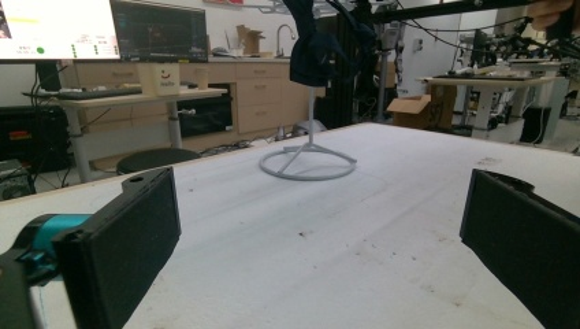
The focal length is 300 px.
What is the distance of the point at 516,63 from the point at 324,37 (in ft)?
5.835

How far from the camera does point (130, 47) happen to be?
5.433 feet

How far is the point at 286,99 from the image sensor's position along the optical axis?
3236 millimetres

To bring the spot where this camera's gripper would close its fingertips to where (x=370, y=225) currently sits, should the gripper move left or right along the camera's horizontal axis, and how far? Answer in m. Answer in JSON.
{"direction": "right", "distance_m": 0.061}

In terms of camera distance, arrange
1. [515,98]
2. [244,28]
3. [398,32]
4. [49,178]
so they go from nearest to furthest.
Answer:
[49,178]
[515,98]
[244,28]
[398,32]

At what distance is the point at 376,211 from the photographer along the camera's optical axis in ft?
0.948

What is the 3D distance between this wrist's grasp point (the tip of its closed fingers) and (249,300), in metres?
0.107

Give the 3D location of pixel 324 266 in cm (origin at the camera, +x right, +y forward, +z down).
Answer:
(2.5, 21.0, 7.3)

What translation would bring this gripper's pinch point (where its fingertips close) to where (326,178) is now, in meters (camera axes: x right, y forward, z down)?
(0.035, 0.255, 0.013)

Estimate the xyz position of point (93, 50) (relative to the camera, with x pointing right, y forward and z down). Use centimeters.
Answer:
(-97.6, 146.8, -56.5)

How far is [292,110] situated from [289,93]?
18.6 centimetres

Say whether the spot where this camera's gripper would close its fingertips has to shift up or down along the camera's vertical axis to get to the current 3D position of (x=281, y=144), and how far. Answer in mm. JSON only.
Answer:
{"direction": "up", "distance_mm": 40}

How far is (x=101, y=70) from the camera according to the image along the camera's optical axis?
206.3cm

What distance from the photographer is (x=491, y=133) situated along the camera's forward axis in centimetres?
189.5

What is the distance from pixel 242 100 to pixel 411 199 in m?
2.745

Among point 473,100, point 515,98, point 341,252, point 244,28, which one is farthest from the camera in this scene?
point 473,100

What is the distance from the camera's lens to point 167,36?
5.756 feet

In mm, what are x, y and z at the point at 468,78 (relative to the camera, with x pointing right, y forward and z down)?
(1138, 1868, -535)

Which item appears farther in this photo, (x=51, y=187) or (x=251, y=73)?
(x=251, y=73)

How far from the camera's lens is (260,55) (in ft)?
9.803

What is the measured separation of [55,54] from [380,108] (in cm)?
302.0

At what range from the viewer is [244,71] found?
9.303ft

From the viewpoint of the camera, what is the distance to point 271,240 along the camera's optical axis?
241 millimetres

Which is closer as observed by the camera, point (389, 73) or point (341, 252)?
point (341, 252)

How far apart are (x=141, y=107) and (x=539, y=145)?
3.433 meters

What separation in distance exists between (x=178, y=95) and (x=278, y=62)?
1.767m

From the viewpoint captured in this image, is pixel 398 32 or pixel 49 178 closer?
pixel 49 178
